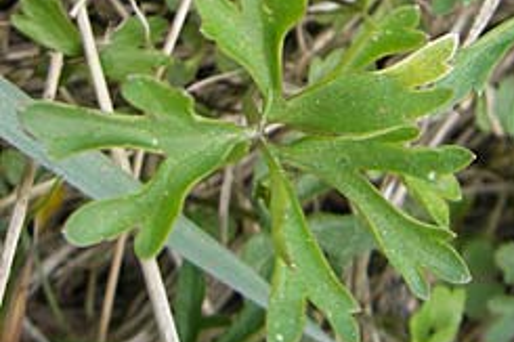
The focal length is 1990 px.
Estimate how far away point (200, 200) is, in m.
0.29
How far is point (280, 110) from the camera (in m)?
0.23
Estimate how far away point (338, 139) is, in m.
0.23
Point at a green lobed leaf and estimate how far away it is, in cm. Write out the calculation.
Location: (147, 135)
Endpoints: (53, 154), (248, 141)
Size in pixels = √((248 − 53)² + (154 − 141)²) = 195 px
Actual size ≈ 2.2 cm
Depth = focal length × actual size / size in pixels = 1990 × 2.2 / 195 = 22.5 cm
